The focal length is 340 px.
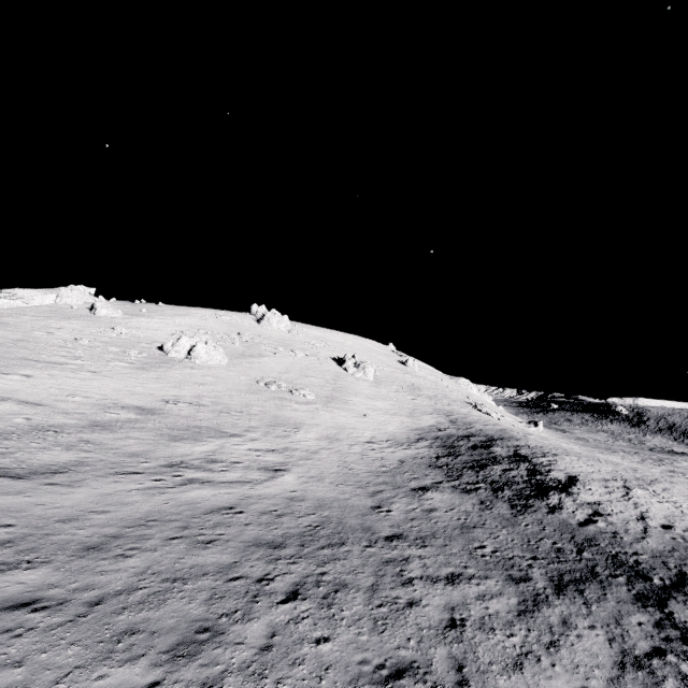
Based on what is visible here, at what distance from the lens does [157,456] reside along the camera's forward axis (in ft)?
60.5

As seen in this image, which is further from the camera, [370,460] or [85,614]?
[370,460]

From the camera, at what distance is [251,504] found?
14523 mm

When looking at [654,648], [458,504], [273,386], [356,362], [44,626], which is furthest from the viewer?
[356,362]

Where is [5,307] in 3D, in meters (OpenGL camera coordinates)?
(-45.61, 4.86, -46.41)

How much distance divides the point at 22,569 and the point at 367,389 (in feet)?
136

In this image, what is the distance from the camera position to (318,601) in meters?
8.96

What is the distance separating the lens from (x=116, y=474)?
15.5 metres

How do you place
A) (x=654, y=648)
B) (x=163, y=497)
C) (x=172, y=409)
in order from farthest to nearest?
(x=172, y=409) > (x=163, y=497) > (x=654, y=648)

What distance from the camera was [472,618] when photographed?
29.5 ft

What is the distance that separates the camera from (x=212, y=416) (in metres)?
26.5

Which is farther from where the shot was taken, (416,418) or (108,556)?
(416,418)

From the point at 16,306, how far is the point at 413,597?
204 feet

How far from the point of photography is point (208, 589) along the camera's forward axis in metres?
8.88

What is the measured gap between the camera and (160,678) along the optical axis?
248 inches

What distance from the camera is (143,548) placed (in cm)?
1031

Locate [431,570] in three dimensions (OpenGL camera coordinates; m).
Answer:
(2.83, -7.31, -11.11)

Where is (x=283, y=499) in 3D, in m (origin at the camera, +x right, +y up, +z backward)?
(-2.74, -7.02, -15.54)

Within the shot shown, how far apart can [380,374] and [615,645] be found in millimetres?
52699

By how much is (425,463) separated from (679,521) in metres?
13.2

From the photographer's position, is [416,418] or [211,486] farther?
[416,418]

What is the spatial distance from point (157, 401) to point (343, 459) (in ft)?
50.0

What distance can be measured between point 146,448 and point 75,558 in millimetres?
10390
